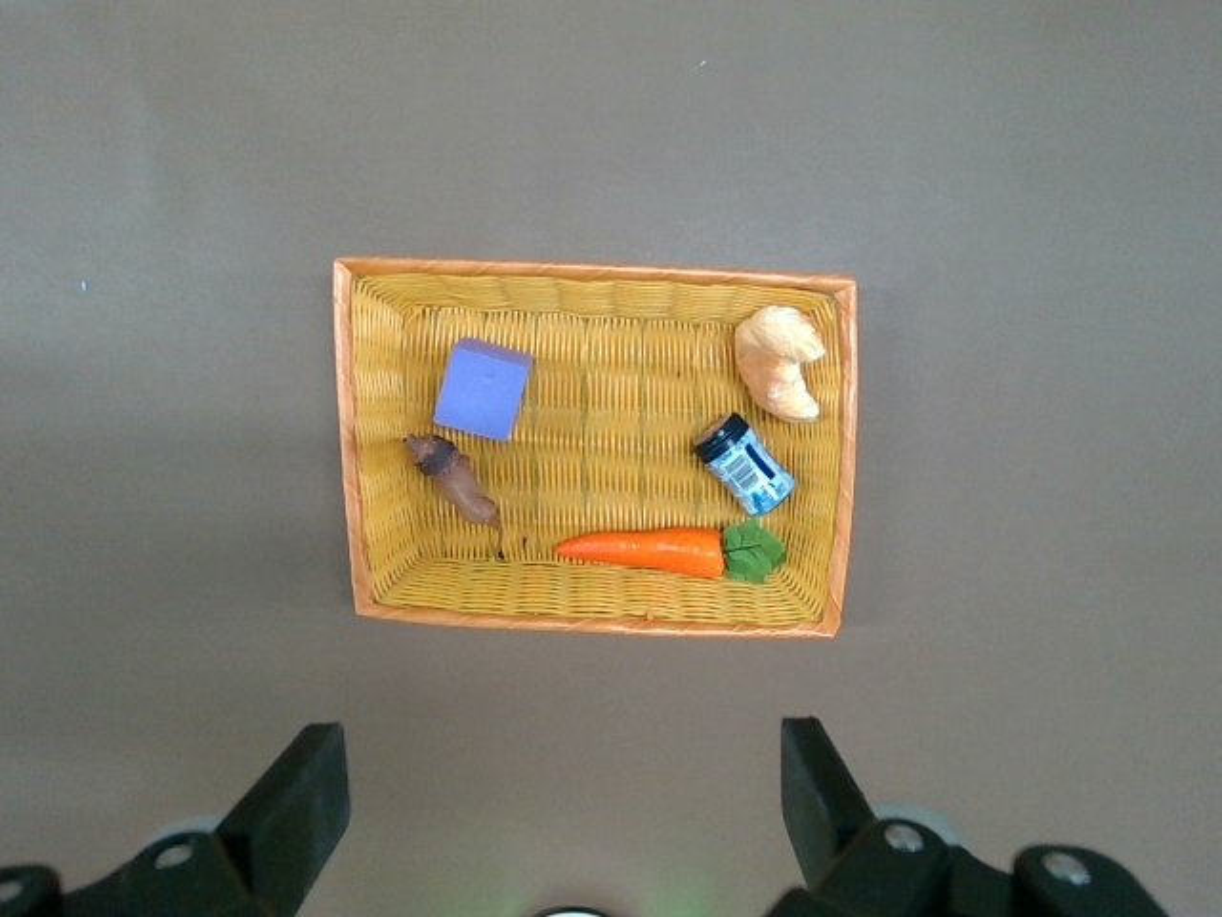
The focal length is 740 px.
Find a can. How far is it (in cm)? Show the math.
Location: (743, 467)
Endpoints: (711, 427), (779, 505)
Size in pixels = √((779 - 711)² + (505 - 427)²) = 103 px
True size ≈ 8.3 cm
Distance from the camera = focal length · true size / size in pixels = 740 · 8.3 / 103 = 59.6 cm
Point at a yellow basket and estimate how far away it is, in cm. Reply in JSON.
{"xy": [592, 287], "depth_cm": 55.4}
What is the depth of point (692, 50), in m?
0.581
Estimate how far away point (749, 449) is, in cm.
59.1
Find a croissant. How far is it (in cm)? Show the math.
Location: (787, 362)
Endpoints: (772, 414), (783, 306)
Size in pixels = √((783 - 772)² + (414 - 306)²) = 109 px
True size ≈ 8.7 cm
Distance from the camera = focal length · true size / size in pixels = 740 · 8.7 / 109 = 59.1 cm
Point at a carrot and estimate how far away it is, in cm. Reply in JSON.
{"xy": [659, 551], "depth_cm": 62.0}
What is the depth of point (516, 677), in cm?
66.7
